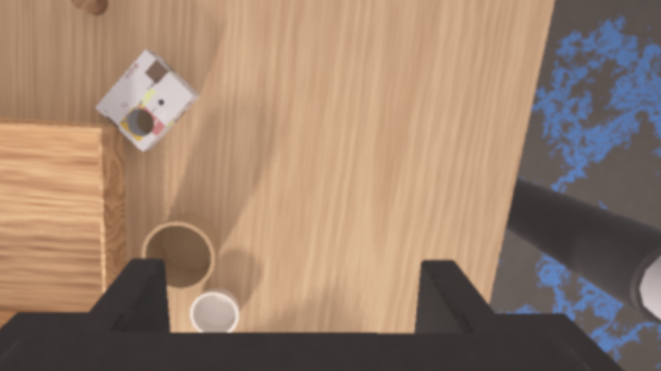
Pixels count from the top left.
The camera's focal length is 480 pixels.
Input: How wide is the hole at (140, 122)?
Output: 2.5 centimeters
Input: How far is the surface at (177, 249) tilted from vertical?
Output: 90 degrees
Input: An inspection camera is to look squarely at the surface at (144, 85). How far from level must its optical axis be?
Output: 90 degrees
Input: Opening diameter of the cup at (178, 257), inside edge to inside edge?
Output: 6.1 centimeters
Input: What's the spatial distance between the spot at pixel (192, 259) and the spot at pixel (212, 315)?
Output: 6.6 centimeters
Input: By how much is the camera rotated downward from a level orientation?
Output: 80 degrees
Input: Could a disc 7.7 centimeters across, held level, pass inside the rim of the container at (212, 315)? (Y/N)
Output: N
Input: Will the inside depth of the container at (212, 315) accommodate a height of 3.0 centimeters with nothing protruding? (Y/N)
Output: N
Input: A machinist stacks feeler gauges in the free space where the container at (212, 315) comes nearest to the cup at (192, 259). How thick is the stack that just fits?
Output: 1.9 centimeters
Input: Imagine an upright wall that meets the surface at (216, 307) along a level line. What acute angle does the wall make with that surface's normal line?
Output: 0 degrees
